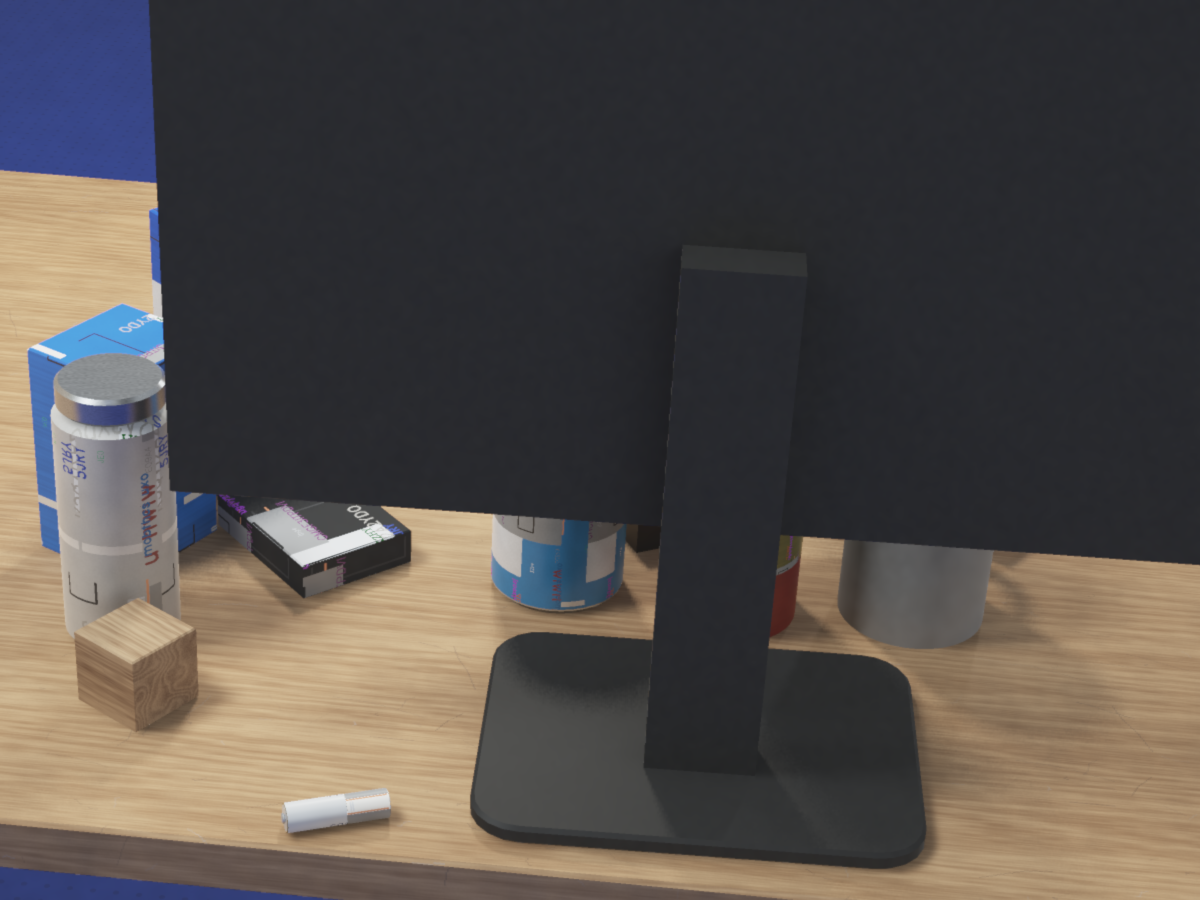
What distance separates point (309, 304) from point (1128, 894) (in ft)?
1.55

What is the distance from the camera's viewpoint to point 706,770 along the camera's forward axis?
3.771 feet

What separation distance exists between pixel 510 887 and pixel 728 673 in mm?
145

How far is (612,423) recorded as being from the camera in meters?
1.09

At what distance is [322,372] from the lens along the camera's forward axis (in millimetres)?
1083

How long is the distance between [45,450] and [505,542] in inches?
10.13

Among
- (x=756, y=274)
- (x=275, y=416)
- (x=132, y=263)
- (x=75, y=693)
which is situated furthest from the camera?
(x=132, y=263)

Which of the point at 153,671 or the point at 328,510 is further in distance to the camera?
the point at 328,510

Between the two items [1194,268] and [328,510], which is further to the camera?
[328,510]

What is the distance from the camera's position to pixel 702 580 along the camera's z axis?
1096mm

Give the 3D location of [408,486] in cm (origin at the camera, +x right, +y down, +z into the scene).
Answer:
(-9.1, 1.7, 111.1)

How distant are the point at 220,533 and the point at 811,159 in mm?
478

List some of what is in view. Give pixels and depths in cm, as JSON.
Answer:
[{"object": "monitor", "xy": [693, 338], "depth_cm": 103.5}, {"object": "cube", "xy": [136, 664], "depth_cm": 115.2}]

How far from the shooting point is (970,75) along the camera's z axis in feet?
3.27

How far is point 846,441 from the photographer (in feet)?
3.56

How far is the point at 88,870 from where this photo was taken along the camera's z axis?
1.11 m

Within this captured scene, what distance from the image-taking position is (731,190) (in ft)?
3.38

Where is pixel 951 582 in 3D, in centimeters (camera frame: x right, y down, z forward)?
(18.9, 7.1, 125.5)
